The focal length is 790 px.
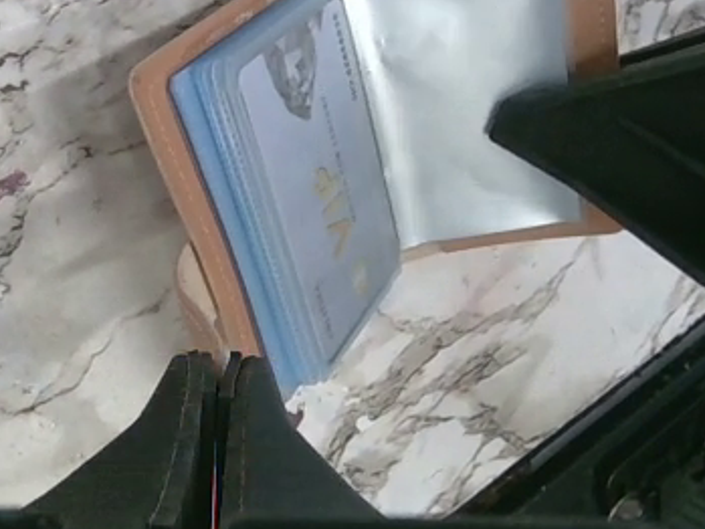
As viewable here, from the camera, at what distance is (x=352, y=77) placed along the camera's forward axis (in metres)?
0.22

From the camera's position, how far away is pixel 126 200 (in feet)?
0.68

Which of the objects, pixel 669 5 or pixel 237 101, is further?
pixel 669 5

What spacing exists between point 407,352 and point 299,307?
0.10 metres

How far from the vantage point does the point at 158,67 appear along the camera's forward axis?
168 mm

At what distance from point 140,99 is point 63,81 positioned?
0.109ft

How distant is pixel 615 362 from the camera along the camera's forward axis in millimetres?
389

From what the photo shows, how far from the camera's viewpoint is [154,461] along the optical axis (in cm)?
8.9

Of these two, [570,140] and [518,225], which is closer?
[570,140]

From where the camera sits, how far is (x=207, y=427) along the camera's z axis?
0.10m

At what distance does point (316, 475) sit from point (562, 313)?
278mm

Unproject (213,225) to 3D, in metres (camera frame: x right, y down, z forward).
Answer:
(-0.033, -0.009, 0.183)

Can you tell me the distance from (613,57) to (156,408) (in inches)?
6.48

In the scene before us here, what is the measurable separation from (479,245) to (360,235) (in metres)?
0.05

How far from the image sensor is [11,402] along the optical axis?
20.2 cm

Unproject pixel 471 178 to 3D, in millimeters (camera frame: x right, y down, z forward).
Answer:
(36, -26, 247)

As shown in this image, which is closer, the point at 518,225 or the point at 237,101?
the point at 237,101

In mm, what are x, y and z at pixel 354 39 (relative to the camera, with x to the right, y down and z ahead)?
(0, -63, 223)

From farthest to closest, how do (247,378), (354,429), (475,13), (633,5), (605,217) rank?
1. (633,5)
2. (354,429)
3. (605,217)
4. (475,13)
5. (247,378)

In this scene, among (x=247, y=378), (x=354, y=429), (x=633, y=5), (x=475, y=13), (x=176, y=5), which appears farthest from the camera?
(x=633, y=5)

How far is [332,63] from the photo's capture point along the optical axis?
21.2cm

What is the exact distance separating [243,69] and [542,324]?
8.09 inches

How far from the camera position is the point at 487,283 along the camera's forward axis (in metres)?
0.31
